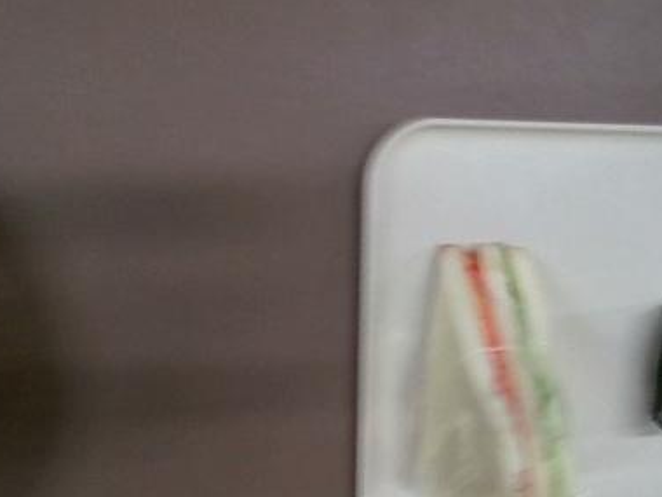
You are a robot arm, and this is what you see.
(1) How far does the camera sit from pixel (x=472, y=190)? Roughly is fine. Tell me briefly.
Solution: 356mm or so.
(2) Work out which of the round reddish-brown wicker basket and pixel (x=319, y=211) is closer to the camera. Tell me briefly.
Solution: I can't find the round reddish-brown wicker basket in this picture.
